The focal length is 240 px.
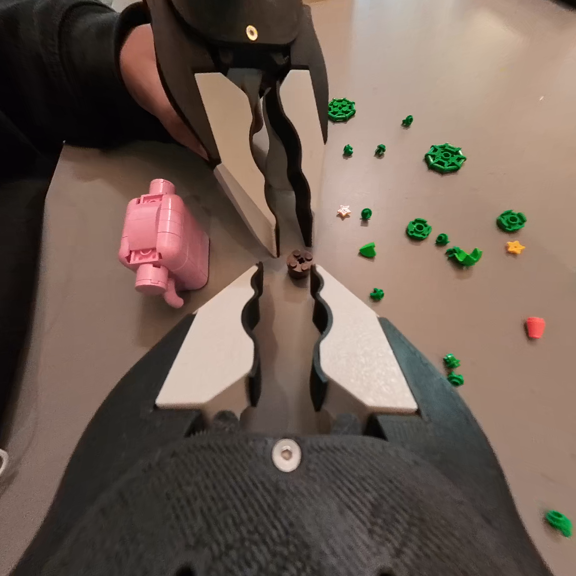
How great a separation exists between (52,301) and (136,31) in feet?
0.64

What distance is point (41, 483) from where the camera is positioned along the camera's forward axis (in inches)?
5.47

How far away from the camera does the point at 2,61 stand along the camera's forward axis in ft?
0.68

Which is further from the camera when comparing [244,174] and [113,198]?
[113,198]

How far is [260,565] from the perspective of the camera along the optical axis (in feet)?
0.12

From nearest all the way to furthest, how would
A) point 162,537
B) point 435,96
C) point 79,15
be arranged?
1. point 162,537
2. point 79,15
3. point 435,96

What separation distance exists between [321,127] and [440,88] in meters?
0.17

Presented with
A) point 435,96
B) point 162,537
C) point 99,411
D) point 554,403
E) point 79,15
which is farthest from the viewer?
point 435,96

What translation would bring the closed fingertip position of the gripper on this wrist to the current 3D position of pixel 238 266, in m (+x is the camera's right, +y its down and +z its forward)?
(-0.037, -0.001, 0.027)

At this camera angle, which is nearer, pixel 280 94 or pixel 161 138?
pixel 280 94

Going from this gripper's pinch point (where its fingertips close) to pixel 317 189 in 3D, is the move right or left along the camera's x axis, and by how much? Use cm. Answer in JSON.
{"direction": "right", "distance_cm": 1.9}

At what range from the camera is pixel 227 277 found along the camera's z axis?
0.581 ft

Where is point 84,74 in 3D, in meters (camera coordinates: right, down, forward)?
(-0.159, -0.167, 0.189)

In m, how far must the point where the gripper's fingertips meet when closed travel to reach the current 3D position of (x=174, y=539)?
0.13

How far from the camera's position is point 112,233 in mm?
200

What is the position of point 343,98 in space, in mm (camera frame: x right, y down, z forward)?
(52, -178, 227)

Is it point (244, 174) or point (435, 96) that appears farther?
point (435, 96)

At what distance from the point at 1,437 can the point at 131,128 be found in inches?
10.03

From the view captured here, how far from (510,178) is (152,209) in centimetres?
25.5

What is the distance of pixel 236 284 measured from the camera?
11.1cm

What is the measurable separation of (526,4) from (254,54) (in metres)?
0.35

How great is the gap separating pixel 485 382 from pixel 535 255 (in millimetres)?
96

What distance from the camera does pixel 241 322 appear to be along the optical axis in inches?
3.52

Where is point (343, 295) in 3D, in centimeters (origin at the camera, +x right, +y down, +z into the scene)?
(2.4, 0.3, 10.5)

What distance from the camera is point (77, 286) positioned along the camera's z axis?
18.5 cm

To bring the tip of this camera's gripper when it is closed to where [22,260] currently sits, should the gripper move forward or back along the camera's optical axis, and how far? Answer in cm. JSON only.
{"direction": "forward", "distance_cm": 3.4}

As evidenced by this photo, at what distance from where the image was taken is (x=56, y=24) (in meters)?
0.18
